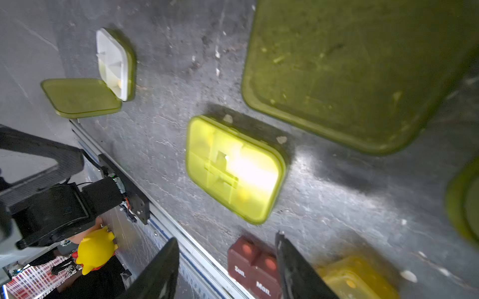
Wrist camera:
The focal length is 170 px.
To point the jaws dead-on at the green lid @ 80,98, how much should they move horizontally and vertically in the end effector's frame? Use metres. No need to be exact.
left by 0.19, up by 0.05
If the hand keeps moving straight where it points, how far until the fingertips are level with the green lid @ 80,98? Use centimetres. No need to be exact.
16
